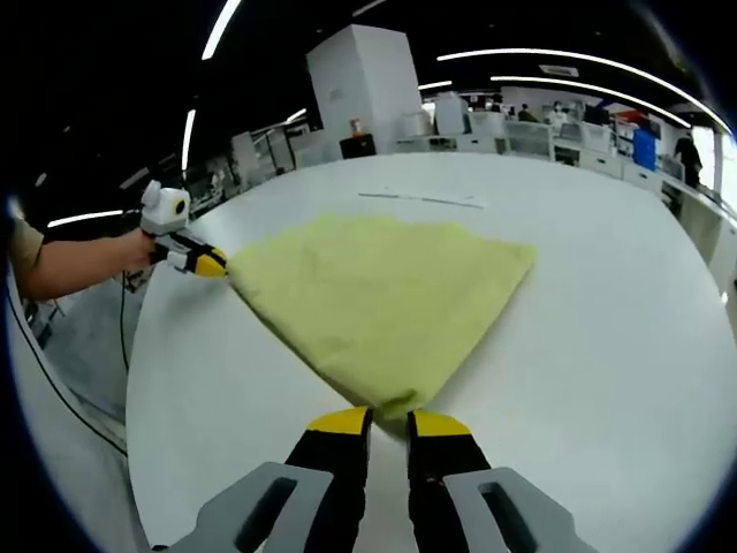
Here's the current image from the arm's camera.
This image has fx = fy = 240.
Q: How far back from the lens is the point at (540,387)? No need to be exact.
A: 11 cm
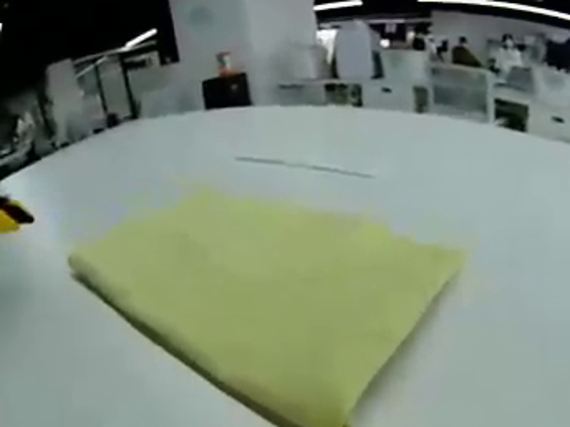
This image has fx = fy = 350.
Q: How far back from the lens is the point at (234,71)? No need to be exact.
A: 296 cm
